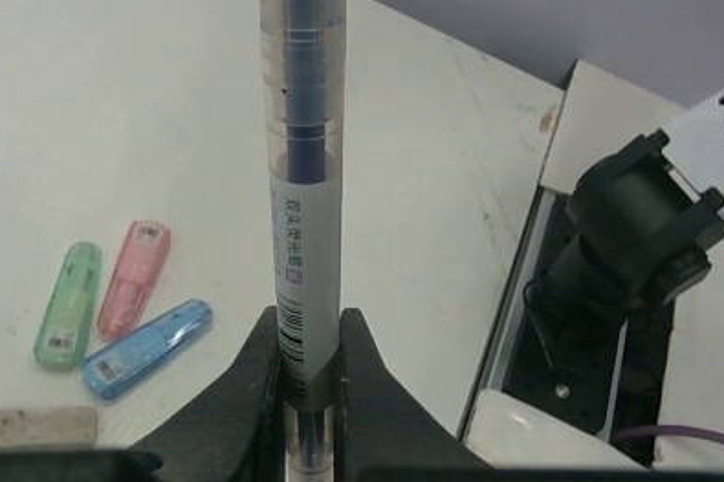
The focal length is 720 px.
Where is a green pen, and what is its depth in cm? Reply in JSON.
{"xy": [59, 349], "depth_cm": 40.4}
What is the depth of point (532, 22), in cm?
70.1
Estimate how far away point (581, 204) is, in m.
0.431
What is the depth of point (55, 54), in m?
0.553
